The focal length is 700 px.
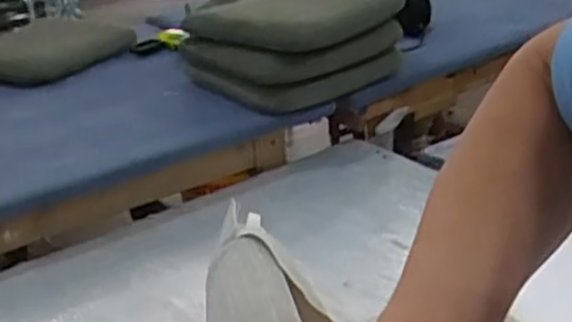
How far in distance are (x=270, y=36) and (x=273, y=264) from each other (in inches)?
40.41

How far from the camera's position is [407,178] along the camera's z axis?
148.5 centimetres

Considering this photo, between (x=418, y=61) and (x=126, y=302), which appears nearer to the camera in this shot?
(x=126, y=302)

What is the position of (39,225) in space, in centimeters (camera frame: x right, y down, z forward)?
(-47.8, 12.5, 135.7)

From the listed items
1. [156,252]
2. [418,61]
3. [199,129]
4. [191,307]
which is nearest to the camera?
[191,307]

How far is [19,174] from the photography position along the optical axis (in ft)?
4.656

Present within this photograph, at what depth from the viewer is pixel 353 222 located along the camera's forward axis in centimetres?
136.4

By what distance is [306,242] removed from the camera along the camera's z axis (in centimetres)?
132.6

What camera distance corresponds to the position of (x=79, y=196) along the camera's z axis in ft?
4.488

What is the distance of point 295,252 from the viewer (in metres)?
1.299

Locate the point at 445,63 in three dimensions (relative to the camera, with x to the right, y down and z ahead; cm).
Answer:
(42.5, -25.8, 189.1)

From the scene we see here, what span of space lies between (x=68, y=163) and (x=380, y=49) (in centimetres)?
74.4

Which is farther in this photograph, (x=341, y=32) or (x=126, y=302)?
(x=341, y=32)

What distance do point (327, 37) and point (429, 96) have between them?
407 mm

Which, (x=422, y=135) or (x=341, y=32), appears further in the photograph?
(x=422, y=135)

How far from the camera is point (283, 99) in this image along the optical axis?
60.93 inches

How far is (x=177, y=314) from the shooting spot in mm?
1176

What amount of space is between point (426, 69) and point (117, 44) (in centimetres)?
84.6

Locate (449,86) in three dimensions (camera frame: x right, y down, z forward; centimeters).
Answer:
(42.5, -19.4, 184.8)

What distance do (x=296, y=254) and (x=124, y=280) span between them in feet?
1.050

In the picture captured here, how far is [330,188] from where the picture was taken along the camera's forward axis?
4.853ft

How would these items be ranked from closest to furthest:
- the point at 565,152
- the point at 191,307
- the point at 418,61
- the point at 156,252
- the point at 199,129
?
the point at 565,152, the point at 191,307, the point at 156,252, the point at 199,129, the point at 418,61

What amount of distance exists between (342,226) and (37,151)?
26.99 inches
